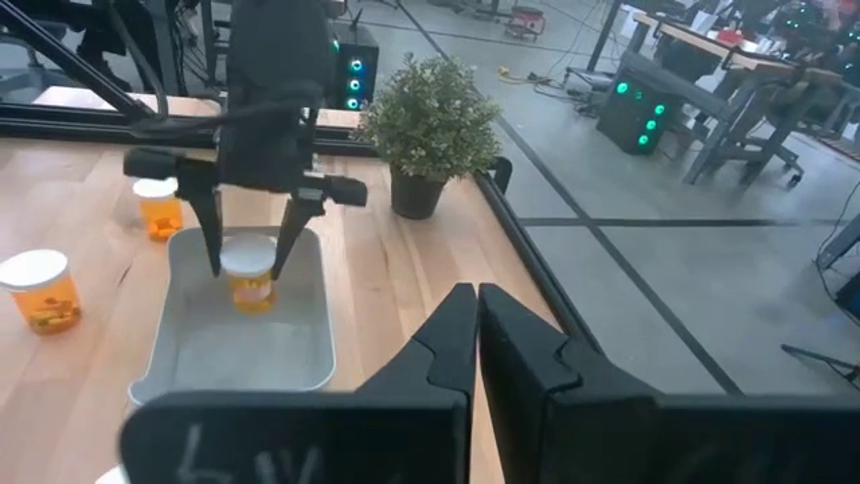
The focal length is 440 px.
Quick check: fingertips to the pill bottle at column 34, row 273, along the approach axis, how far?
9.1 inches

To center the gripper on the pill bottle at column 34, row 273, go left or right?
Left

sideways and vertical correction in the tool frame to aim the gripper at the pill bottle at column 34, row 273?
Left: 13.4 inches, then down: 3.8 inches

